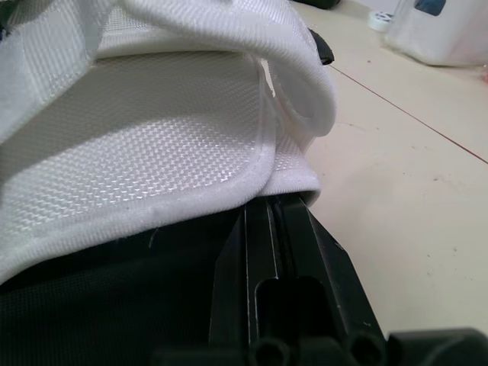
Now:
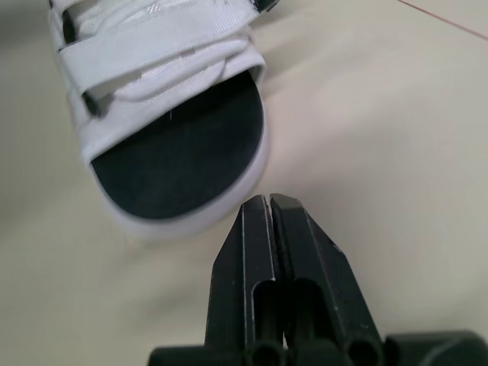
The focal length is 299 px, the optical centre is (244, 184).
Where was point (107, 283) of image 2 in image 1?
out of view
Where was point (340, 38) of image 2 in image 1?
[409, 152]
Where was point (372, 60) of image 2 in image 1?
[454, 189]
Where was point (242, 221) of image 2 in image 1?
on the gripper
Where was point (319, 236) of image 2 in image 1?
on the gripper
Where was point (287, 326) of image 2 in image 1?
on the gripper
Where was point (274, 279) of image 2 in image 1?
on the gripper
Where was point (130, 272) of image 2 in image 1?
out of view
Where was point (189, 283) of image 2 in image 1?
out of view
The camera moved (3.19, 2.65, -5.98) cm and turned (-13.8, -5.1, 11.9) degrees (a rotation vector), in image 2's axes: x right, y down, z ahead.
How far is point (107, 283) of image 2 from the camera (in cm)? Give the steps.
Match in image 1: out of view, so can't triangulate
Estimated depth ≈ 12.4 cm
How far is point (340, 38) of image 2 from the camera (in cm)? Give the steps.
Match in image 1: (409, 152)
Lens distortion: small
Corrected for the turn = (409, 152) rotated by (13.8, 5.1, -11.9) degrees = (440, 30)
Disparity in x = 440 - 340 = 100 px
Pixels from centre = 440 - 244 = 196 px
Depth = (focal length × move right - pixels from centre × move ahead) / disparity = (299 × 3.19 - 196 × (-5.98)) / 100 = (953.81 - (-1172.08)) / 100 = 2125.89 / 100 = 21.3 cm
